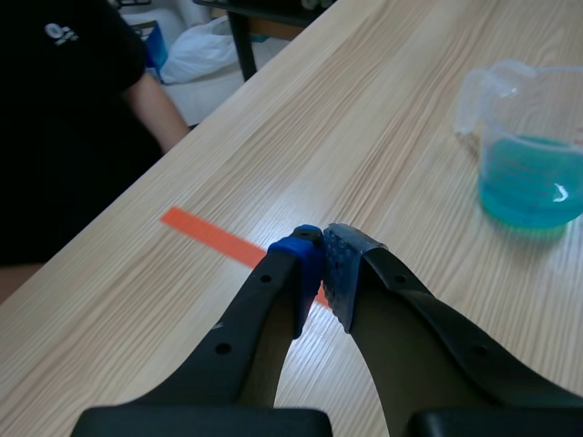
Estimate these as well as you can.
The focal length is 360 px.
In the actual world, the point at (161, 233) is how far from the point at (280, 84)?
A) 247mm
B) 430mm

A

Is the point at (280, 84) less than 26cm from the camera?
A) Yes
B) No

B

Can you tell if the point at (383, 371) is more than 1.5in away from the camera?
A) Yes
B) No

A

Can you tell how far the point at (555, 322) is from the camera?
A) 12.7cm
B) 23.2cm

B

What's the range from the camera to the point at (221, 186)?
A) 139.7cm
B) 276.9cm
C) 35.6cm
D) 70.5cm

C

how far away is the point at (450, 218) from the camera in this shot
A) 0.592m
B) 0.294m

B

